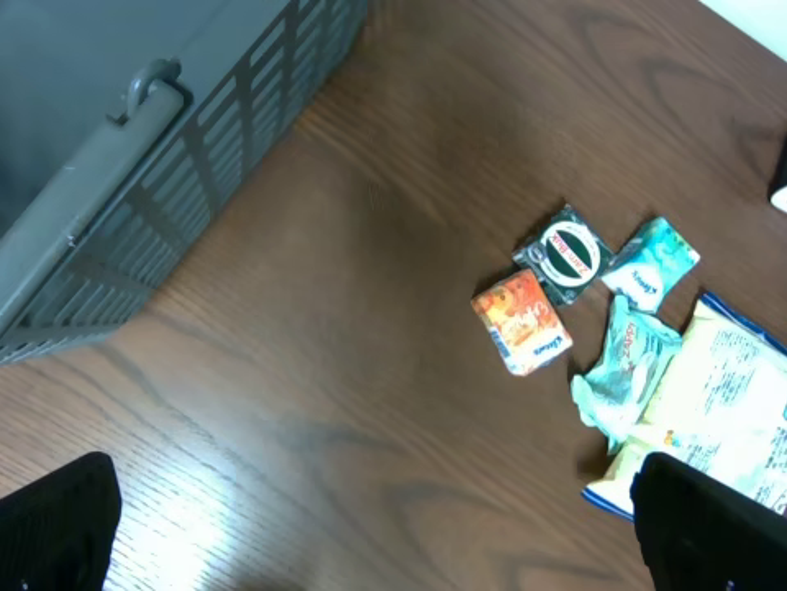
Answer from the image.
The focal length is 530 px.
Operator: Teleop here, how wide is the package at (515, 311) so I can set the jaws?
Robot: From the image, the width of the package at (515, 311) is estimated at 5.4 cm.
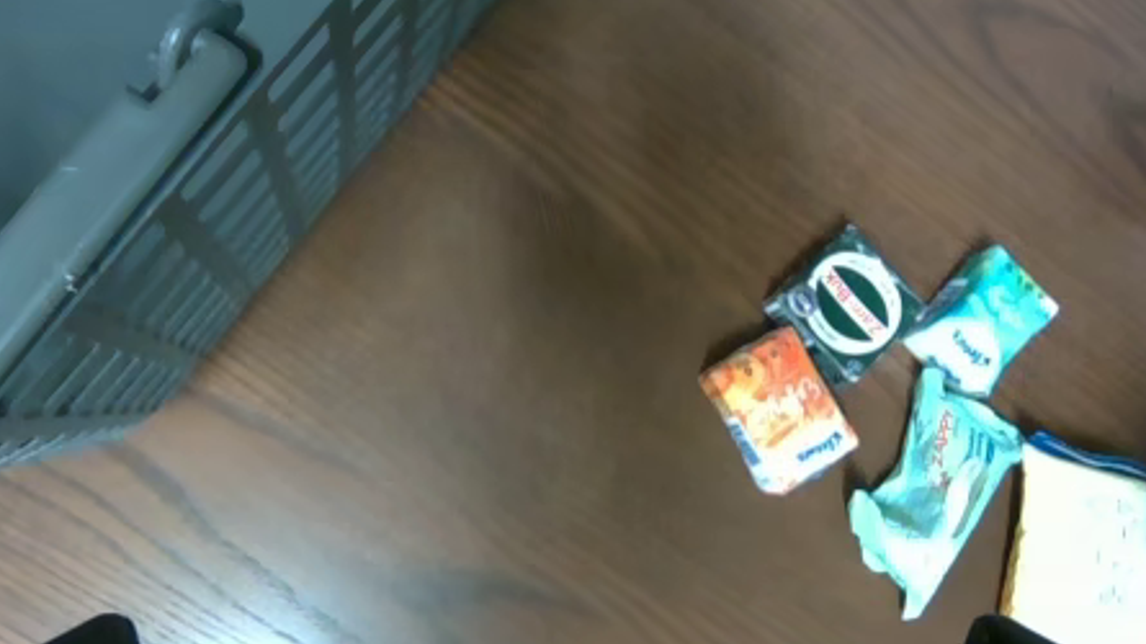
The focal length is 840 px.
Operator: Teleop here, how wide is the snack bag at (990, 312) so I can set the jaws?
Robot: From the image, the width of the snack bag at (990, 312) is estimated at 7.1 cm.
